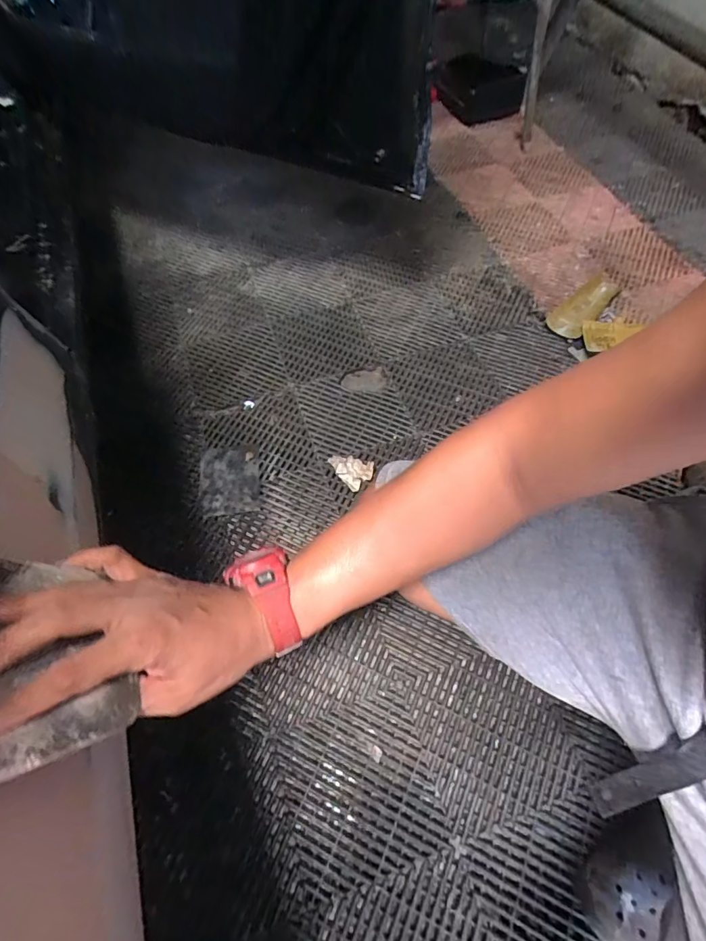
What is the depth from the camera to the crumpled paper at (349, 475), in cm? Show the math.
Edges: (328, 464), (374, 464)
Actual size across the line of sight ≈ 8.6 cm
Size in the image = 374 - 328 = 46 px
Focal length ≈ 460 px
Distance = focal length × actual size / size in the image = 460 × 8.6 / 46 = 86.0 cm
